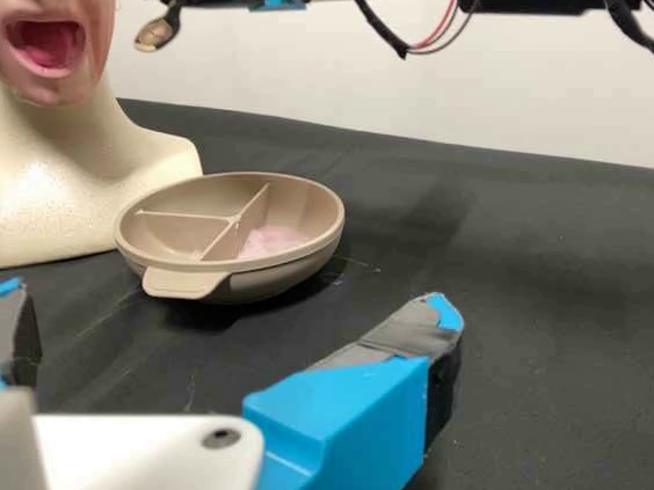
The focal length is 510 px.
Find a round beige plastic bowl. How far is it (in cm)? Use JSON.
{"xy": [181, 236], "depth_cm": 41.6}
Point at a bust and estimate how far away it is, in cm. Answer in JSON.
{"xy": [75, 159], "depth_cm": 43.5}
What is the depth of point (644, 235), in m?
0.456
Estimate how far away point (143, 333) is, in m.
0.350
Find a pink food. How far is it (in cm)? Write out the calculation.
Location: (269, 240)
Endpoints: (242, 245), (302, 234)
Apparent size = √((302 − 242)² + (245 − 234)²) = 61 px
Actual size ≈ 5.3 cm
Depth = focal length × actual size ÷ apparent size = 510 × 5.3 ÷ 61 = 44.3 cm
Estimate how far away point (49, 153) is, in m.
0.428
